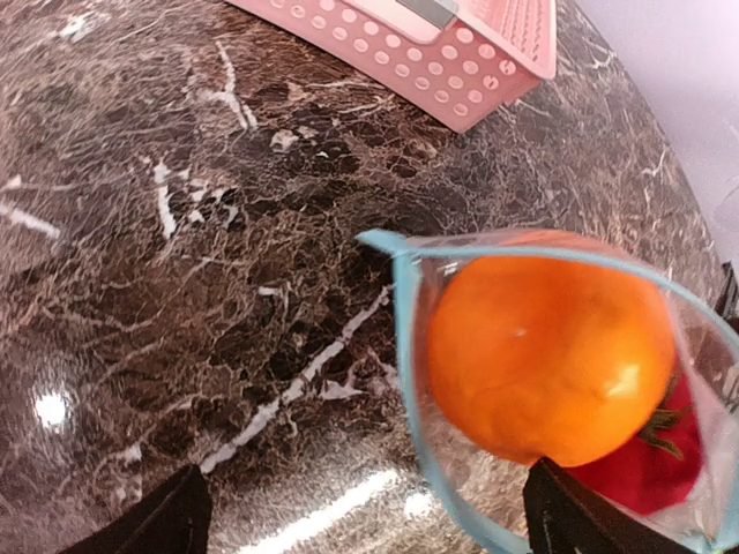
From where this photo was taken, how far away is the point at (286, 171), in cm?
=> about 19.5 centimetres
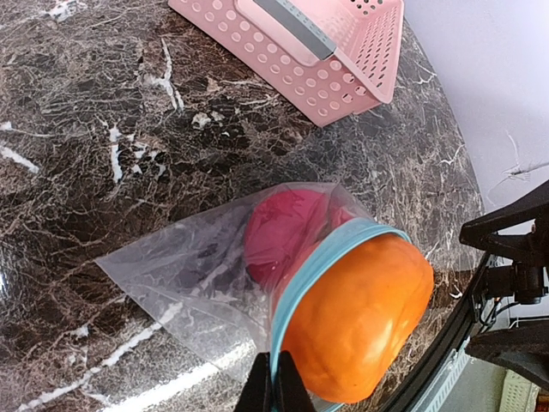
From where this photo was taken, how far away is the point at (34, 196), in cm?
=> about 13.9 centimetres
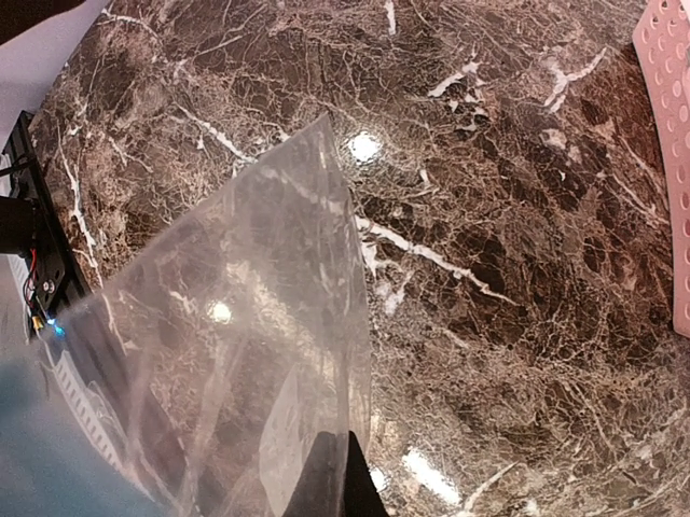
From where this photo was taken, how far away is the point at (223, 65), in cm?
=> about 25.3 centimetres
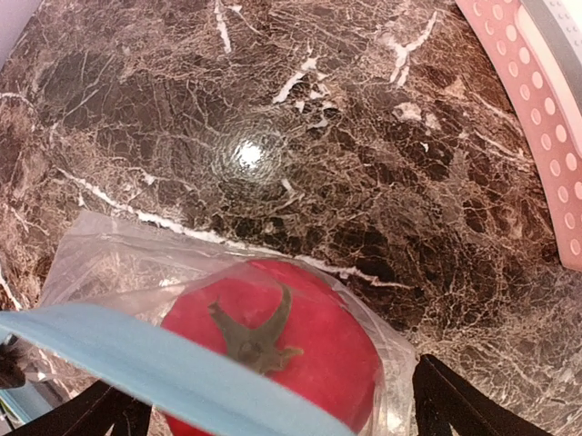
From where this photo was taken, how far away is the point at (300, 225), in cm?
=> about 17.0 centimetres
